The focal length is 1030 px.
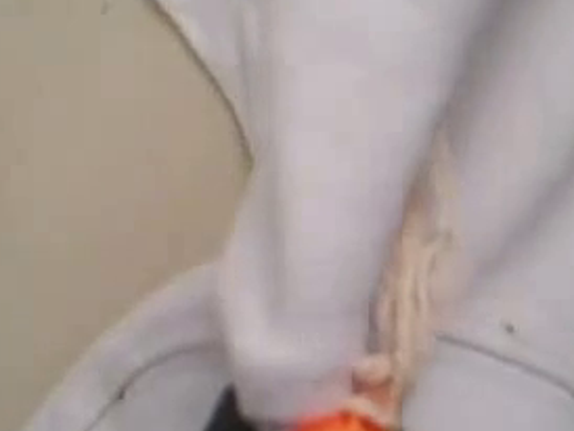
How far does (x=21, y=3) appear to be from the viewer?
1.222ft

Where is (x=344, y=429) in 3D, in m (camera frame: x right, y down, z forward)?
(0.006, 0.021, 0.102)

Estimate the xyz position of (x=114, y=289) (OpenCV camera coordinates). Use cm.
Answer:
(-6.3, 2.7, 37.9)

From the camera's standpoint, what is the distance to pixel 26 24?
373 mm

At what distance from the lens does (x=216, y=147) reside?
0.35 metres

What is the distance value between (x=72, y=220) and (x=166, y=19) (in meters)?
0.08

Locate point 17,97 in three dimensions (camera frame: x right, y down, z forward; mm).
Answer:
(-99, -44, 379)

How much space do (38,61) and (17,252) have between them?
2.85 inches

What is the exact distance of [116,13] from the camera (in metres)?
0.36

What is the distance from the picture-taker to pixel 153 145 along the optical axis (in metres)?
0.36

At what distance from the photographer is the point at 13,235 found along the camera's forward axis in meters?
0.39

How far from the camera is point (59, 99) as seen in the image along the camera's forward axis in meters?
0.37

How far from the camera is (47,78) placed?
37.4 cm

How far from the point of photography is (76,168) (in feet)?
1.23
